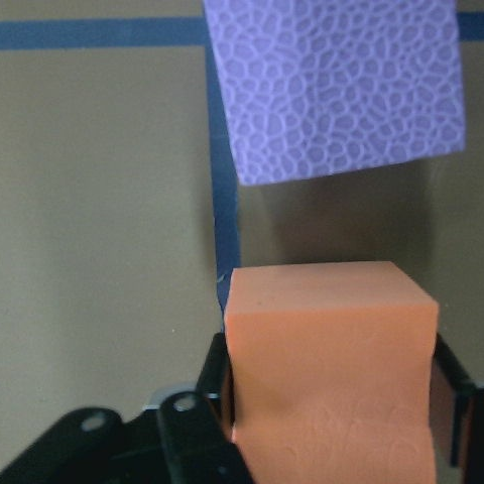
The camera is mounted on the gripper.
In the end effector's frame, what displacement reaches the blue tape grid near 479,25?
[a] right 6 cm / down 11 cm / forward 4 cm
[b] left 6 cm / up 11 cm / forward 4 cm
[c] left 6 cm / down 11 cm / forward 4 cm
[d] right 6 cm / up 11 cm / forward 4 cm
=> [d] right 6 cm / up 11 cm / forward 4 cm
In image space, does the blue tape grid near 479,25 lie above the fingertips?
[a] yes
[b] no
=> [a] yes
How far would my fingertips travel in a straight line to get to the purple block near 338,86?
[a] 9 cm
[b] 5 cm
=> [a] 9 cm
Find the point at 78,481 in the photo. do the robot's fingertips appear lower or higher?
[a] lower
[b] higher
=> [b] higher
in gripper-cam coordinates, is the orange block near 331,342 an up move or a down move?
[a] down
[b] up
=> [b] up
